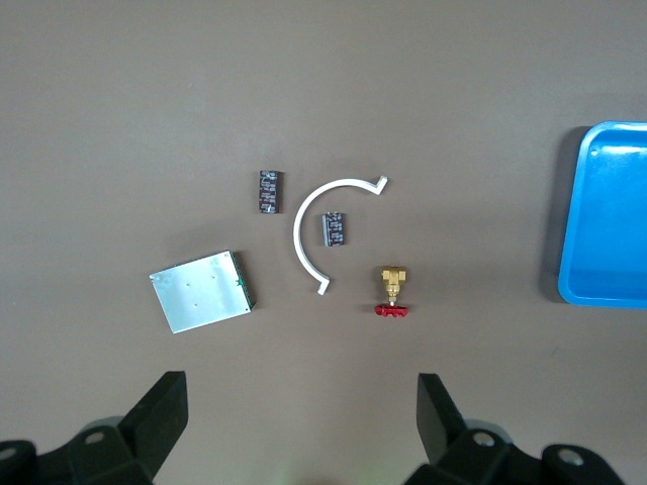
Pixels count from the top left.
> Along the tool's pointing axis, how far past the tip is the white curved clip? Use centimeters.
Looks like 41.1 cm.
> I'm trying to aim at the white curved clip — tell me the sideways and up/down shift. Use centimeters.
About 3.6 cm to the right and 11.9 cm up.
